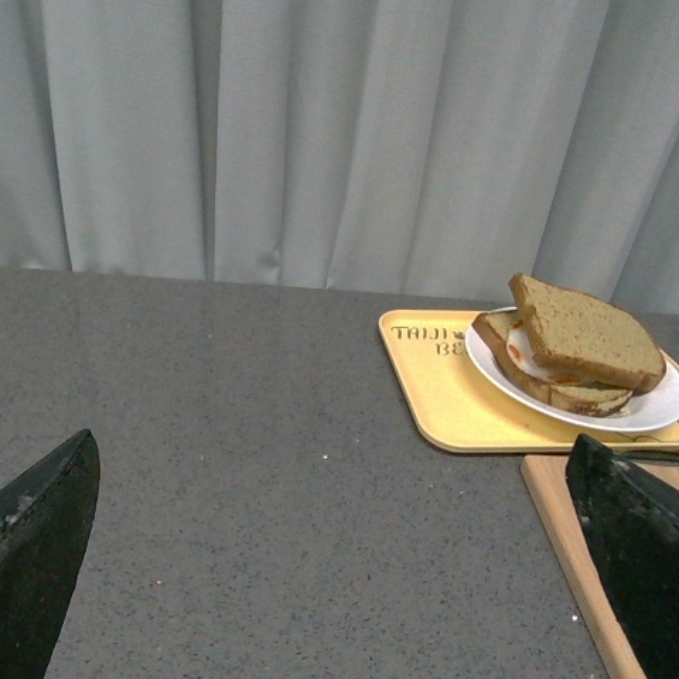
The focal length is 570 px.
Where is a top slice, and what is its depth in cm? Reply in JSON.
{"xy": [582, 335], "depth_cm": 52.5}
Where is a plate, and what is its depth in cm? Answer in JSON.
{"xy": [661, 406], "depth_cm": 51.5}
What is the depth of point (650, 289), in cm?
73.7
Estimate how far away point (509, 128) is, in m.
0.612
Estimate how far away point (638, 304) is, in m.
0.750
